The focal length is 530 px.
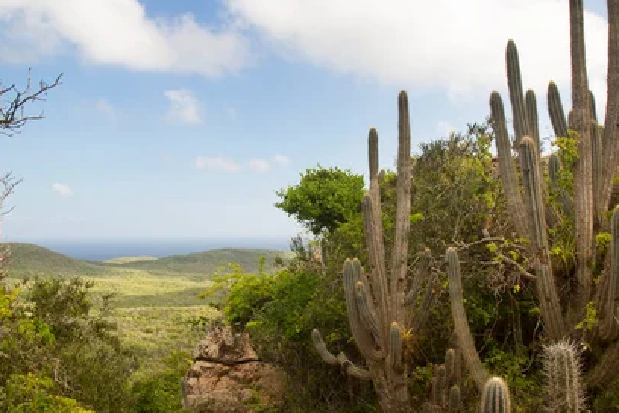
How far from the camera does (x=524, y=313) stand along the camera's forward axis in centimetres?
832

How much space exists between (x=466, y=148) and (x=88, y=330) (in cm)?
996

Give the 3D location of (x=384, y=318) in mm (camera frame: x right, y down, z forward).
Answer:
(1126, 1673, 7796)

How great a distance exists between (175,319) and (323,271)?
1579 cm

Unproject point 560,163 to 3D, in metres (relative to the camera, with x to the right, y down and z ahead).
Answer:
(3.66, -0.62, 7.61)

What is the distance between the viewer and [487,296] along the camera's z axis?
841 cm

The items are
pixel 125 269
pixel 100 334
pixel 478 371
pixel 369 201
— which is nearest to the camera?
pixel 478 371

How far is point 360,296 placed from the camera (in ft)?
24.6

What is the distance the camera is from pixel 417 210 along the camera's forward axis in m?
10.8

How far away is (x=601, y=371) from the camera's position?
5837 millimetres

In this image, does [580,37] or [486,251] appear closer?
[580,37]

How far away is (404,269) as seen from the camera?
8.01 metres

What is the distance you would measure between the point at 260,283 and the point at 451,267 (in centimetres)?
766

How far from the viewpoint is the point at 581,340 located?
5.85 m

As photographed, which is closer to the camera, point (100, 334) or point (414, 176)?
point (100, 334)

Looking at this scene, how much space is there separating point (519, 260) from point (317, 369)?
4.69m

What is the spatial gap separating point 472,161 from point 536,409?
4.41m

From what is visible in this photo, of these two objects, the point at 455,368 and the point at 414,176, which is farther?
the point at 414,176

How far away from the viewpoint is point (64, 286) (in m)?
9.85

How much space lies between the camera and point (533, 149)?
6.22m

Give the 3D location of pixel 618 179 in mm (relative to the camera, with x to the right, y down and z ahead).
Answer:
(4698, -399, 7909)

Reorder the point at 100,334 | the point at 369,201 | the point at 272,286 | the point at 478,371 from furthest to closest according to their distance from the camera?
the point at 272,286 → the point at 100,334 → the point at 369,201 → the point at 478,371

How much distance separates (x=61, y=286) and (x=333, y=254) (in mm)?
5357
